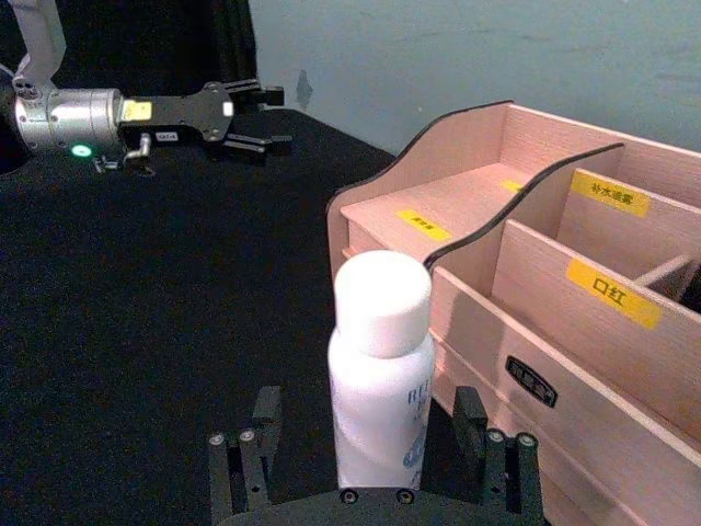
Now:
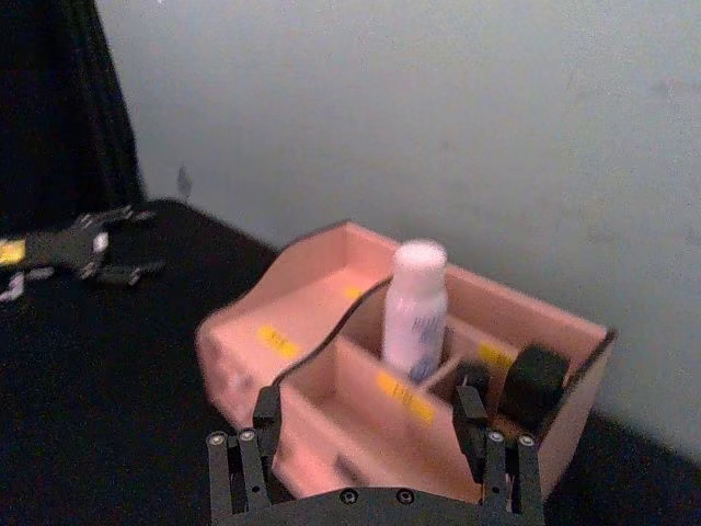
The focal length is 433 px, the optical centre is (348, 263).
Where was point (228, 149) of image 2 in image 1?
[357, 42]
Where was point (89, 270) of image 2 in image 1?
[215, 136]
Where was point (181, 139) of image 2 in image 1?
[304, 38]
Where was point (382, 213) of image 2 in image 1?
[550, 100]
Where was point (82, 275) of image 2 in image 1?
[209, 139]
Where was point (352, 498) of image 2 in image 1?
on the gripper
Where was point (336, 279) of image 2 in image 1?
[489, 172]
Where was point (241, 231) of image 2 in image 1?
[362, 140]
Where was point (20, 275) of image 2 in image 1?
[145, 137]
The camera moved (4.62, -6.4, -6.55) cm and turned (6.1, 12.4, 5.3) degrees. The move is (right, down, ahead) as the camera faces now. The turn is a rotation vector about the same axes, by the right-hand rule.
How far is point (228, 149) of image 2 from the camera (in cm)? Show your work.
Same point in image 1: (357, 42)
Lens distortion: small
Corrected for the turn = (357, 42) rotated by (-6.1, -12.4, -5.3) degrees = (246, 97)
Shift in y = 97 − 149 = -52 px
Pixels from centre = 97 − 263 = -166 px
Depth = (focal length × move down − pixels from centre × move ahead) / shift = (433 × (-6.4) − (-166) × (-6.55)) / (-52) = (-2771.2 − 1087.3) / (-52) = -3858.5 / (-52) = 74.2 cm
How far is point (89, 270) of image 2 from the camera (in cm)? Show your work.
Same point in image 1: (215, 136)
Lens distortion: small
Corrected for the turn = (215, 136) rotated by (-6.1, -12.4, -5.3) degrees = (98, 193)
Shift in y = 193 − 270 = -77 px
Pixels from centre = 193 − 263 = -70 px
Depth = (focal length × move down − pixels from centre × move ahead) / shift = (433 × (-6.4) − (-70) × (-6.55)) / (-77) = (-2771.2 − 458.5) / (-77) = -3229.7 / (-77) = 41.9 cm
